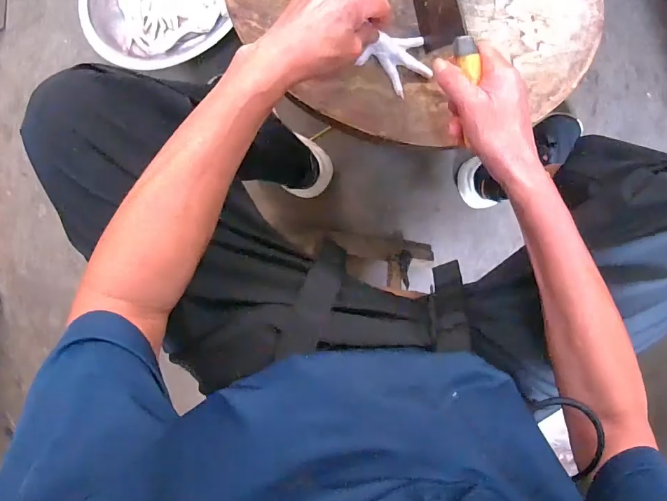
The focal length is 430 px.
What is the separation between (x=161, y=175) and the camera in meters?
0.28

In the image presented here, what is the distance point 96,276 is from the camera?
10.73 inches

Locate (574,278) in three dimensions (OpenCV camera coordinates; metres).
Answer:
(0.186, 0.027, 0.297)

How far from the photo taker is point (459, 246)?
0.78 m

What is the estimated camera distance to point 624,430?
0.851 feet

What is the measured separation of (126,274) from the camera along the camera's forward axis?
0.911ft

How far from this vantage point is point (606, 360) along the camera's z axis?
0.28 meters

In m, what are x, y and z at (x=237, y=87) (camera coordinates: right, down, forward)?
(-0.071, -0.118, 0.294)

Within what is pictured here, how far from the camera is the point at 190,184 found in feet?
0.95

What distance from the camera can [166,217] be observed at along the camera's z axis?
286 mm

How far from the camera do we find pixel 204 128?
29.1 centimetres

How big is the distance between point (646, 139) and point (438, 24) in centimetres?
70.4

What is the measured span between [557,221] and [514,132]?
0.08 metres

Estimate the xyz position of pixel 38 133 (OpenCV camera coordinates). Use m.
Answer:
(-0.241, -0.087, 0.280)
